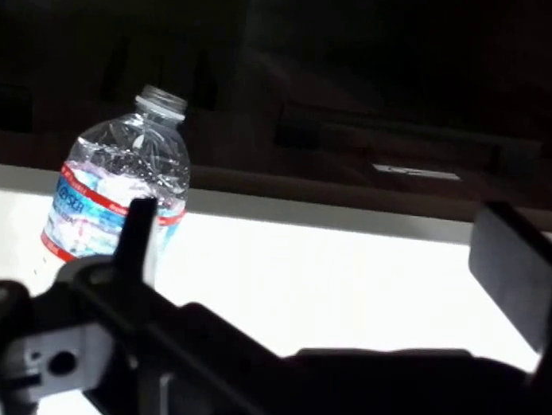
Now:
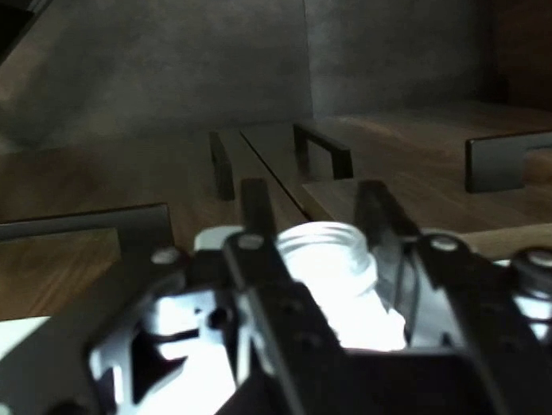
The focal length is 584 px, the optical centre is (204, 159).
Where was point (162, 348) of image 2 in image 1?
moved
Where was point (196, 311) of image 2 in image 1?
moved
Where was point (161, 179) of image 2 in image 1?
[64, 67]
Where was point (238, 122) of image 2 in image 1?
[170, 32]
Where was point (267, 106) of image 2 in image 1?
[201, 25]
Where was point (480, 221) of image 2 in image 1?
[255, 165]
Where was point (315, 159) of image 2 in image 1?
[202, 86]
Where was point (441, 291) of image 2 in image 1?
on the gripper
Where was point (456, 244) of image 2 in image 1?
on the gripper
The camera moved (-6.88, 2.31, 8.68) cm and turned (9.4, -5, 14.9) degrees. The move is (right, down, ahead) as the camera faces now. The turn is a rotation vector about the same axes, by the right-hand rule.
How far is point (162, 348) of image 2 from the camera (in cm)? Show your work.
In image 1: it moved, so can't triangulate
Depth ≈ 11.9 cm
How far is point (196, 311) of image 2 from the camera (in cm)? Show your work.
In image 1: it moved, so can't triangulate
Depth ≈ 11.8 cm
